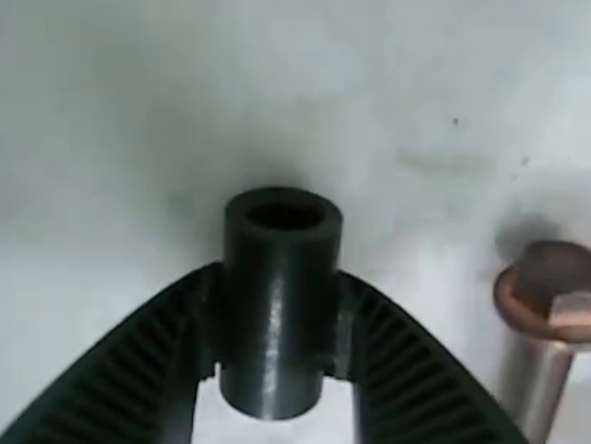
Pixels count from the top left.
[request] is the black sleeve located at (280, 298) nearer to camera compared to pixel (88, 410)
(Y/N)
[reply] N
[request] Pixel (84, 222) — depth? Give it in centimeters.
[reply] 13.9 cm
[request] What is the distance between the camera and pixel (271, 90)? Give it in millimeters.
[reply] 129 mm
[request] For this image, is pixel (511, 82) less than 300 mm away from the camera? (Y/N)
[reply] Y
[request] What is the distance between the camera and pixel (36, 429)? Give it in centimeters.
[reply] 9.3 cm
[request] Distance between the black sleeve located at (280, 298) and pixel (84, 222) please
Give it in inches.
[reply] 1.8 in
